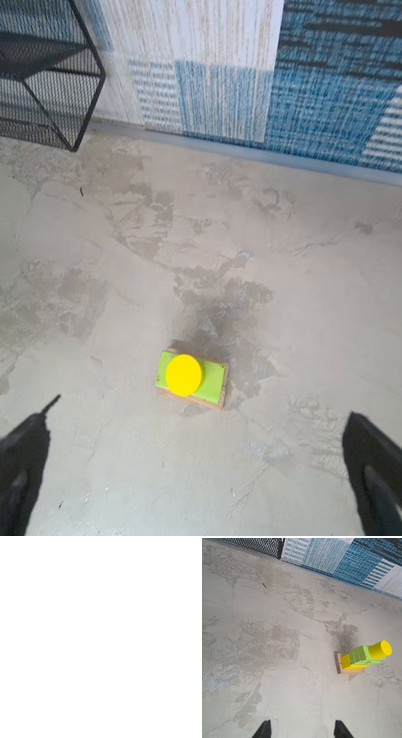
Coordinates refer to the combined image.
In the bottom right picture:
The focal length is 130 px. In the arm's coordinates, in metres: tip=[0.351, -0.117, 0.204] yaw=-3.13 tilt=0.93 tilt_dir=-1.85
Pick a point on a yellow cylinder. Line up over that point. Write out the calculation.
Yellow cylinder: pixel (380, 649)
Going straight down, the gripper lands at: (266, 707)
Offset right in the picture ≈ 0.200 m
Offset up in the picture ≈ 0.097 m
Picture right, in the arm's axes = (cos(yaw), sin(yaw)) = (cos(-3.13), sin(-3.13)) = (-1.000, -0.012)
Picture up, in the arm's axes = (-sin(yaw), cos(yaw)) = (0.012, -1.000)
Move = offset right × picture right + offset up × picture up = 0.200 × (-1.000, -0.012) + 0.097 × (0.012, -1.000) = (-0.199, -0.099) m
Goal = tip + move = (0.351, -0.117) + (-0.199, -0.099) = (0.152, -0.216) m
Distance to move = √((-0.199)² + (-0.099)²) = 0.222 m
Lined up before moving (within 0.02 m)? 0.222 ≥ 0.02, so no
